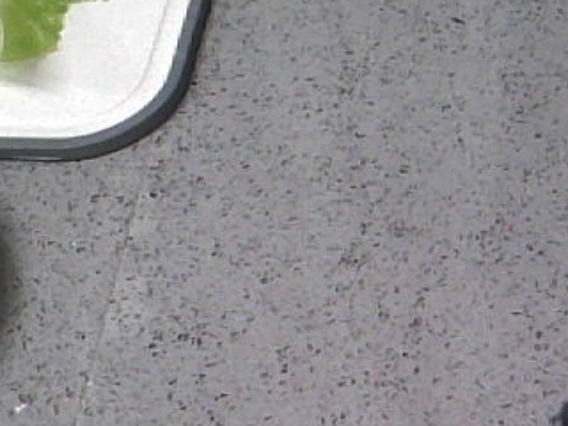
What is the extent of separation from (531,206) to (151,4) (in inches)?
7.70

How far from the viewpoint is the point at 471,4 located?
39.2 cm

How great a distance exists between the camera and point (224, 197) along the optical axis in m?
0.342

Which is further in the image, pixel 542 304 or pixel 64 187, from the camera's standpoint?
pixel 64 187

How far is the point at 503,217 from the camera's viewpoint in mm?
317

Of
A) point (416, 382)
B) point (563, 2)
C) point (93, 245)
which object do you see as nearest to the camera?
point (416, 382)

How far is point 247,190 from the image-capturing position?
342 mm

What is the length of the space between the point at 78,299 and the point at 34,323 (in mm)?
17

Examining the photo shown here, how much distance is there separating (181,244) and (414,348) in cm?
9.7

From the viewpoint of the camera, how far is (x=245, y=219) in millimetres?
334

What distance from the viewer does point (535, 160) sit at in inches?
13.06

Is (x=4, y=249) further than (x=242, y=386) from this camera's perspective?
Yes

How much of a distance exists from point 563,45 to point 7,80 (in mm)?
235

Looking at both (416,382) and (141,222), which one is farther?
(141,222)

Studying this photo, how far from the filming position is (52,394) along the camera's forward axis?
29.9 centimetres

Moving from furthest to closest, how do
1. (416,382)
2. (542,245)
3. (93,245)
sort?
(93,245), (542,245), (416,382)

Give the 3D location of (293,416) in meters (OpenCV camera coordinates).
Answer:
(0.003, 0.066, 0.281)

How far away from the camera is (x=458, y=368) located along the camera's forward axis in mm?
283

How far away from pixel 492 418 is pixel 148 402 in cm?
11.3

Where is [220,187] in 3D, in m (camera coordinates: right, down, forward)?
(-0.024, -0.010, 0.345)

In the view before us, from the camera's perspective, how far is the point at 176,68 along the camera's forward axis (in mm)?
378

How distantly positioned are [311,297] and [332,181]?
0.053 meters

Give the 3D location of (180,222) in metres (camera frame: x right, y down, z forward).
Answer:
(-0.039, 0.004, 0.337)
